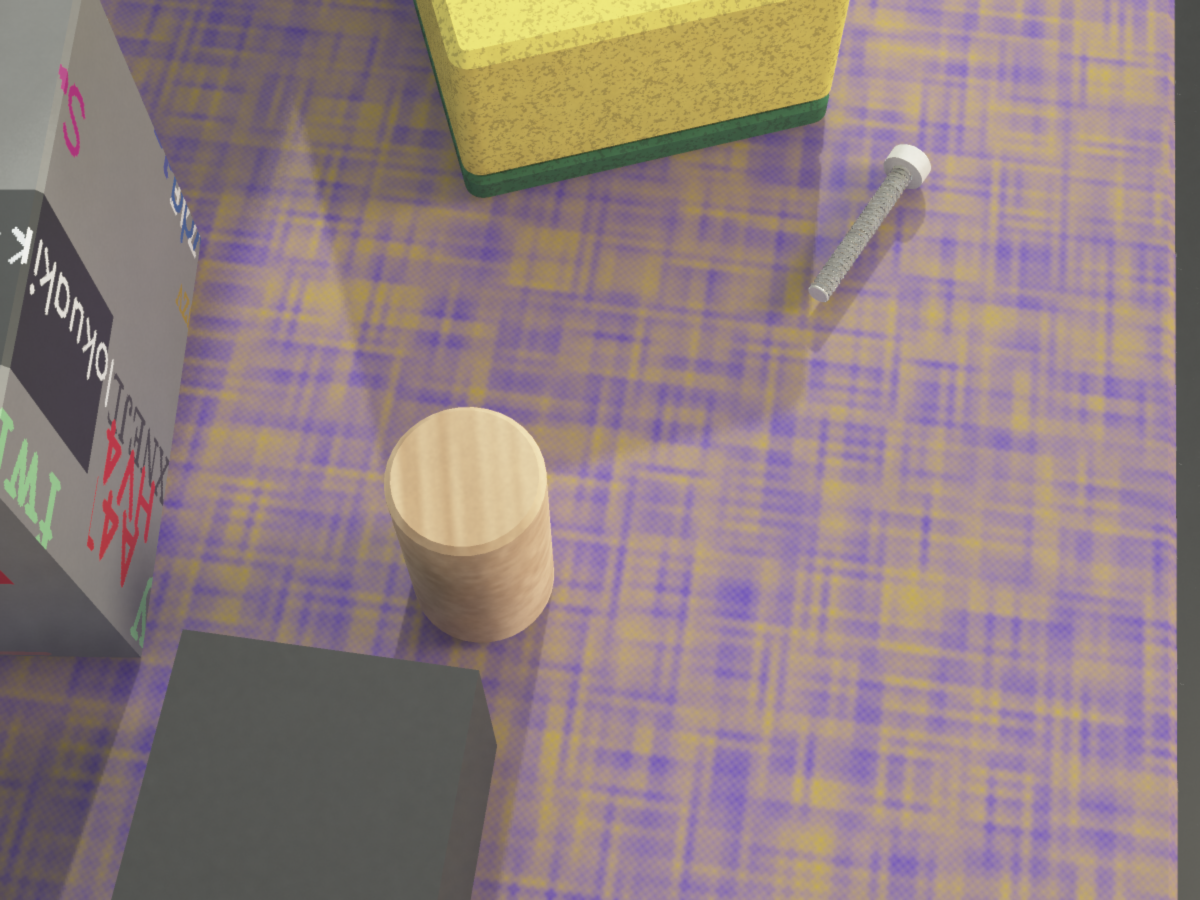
what is distance of the bolt at pixel (899, 177) to the camera
It's about 27.5 cm away.
nearer the camera? the cylinder at pixel (473, 522) or the spot at (419, 21)
The cylinder at pixel (473, 522), by the look of it.
How far does the camera sit from the spot at (244, 786)?
I'd estimate 19.7 cm.
Give me the range from the camera to the spot at (184, 711).
I'd say 20.1 cm.
For this image, determine the depth of the spot at (145, 520).
That's 24.5 cm.
If I drew a straight line from the cylinder at pixel (473, 522) to the bolt at pixel (899, 177), how long would it be?
It comes to 11.0 cm.
